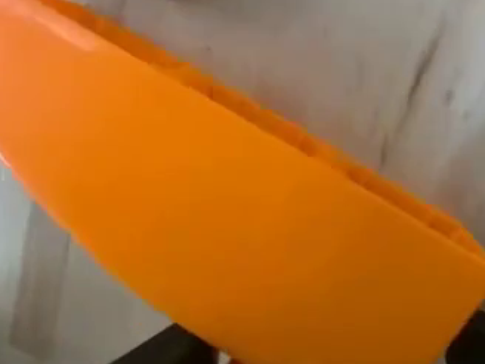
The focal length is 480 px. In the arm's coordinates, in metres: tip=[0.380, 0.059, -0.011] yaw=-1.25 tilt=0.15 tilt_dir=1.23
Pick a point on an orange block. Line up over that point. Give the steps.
Orange block: at (324, 277)
Going straight down, the gripper lands at: (332, 321)
Error right in the picture ≈ -0.001 m
Error up in the picture ≈ 0.022 m
Picture right, in the arm's axes = (cos(yaw), sin(yaw)) = (cos(-1.25), sin(-1.25)) = (0.315, -0.949)
Picture up, in the arm's axes = (-sin(yaw), cos(yaw)) = (0.949, 0.315)
Move = error right * picture right + error up * picture up = -0.001 * (0.315, -0.949) + 0.022 * (0.949, 0.315) = (0.021, 0.008) m
Goal = tip + move = (0.380, 0.059) + (0.021, 0.008) = (0.401, 0.067) m
Length of the move = sqrt(0.021^2 + 0.008^2) = 0.022 m
Lined up before the move (within 0.02 m)? 0.022 >= 0.02, so no
